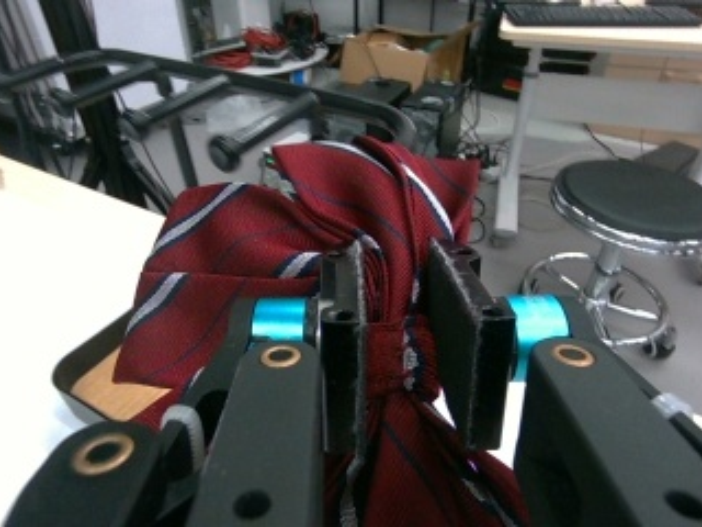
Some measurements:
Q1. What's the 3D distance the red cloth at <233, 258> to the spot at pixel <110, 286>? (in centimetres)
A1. 31.5 centimetres.

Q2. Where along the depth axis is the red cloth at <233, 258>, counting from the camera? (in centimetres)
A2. 11.8 centimetres.

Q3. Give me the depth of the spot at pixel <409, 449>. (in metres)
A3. 0.093 metres.

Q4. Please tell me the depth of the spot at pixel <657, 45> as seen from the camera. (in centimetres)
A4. 103.9 centimetres.

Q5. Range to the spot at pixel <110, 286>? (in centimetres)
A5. 38.4 centimetres.

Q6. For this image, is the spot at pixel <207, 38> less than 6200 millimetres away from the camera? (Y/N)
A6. Y.

